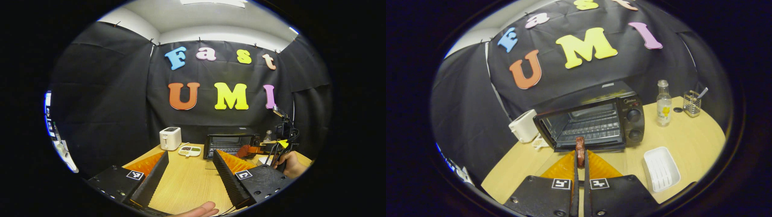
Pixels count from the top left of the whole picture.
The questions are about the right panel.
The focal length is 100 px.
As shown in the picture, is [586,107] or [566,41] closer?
[586,107]

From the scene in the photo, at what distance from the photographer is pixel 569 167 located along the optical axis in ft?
0.306

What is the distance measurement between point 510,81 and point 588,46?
71.4cm

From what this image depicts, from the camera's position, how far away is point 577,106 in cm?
28.2

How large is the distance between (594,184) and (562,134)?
38.7 centimetres

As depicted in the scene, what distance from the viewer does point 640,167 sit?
202 millimetres

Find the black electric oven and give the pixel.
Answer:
(598, 121)

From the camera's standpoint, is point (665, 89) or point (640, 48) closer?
point (665, 89)

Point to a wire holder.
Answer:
(692, 103)

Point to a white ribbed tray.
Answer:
(660, 168)

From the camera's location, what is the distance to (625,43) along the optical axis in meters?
0.476

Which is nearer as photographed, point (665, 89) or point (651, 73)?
point (665, 89)

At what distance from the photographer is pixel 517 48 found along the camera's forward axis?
0.597 m

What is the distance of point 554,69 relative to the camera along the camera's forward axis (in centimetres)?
64.1

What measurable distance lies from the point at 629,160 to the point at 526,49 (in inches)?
38.86

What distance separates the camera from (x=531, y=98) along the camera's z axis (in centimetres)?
75.1

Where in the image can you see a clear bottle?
(663, 105)

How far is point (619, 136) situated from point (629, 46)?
24.39 inches

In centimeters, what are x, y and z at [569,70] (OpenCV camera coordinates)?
(-6.4, -28.5, 62.8)

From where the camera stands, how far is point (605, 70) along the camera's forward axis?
58.7cm

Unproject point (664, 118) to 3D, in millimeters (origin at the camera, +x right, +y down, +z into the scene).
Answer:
(336, 39, 288)
